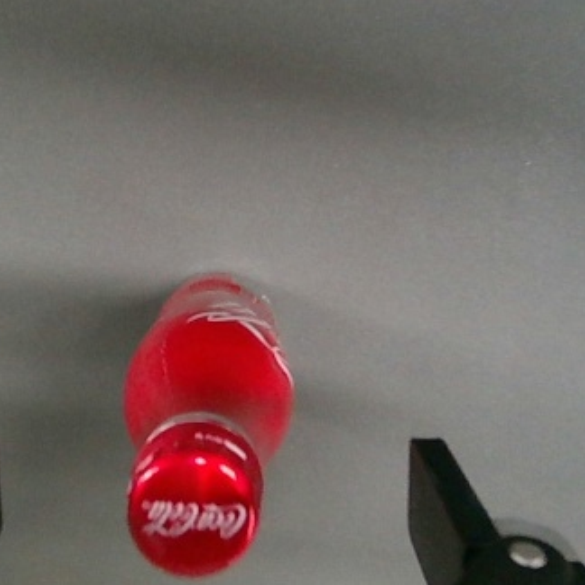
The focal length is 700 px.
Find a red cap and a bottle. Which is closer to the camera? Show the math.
Red cap: at (197, 479), depth ≈ 12.5 cm
Bottle: at (208, 394), depth ≈ 15.8 cm
Compare the depths: 12.5 < 15.8
Closer: red cap
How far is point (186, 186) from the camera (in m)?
0.306
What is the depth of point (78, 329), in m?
0.306
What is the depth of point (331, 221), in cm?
30.8
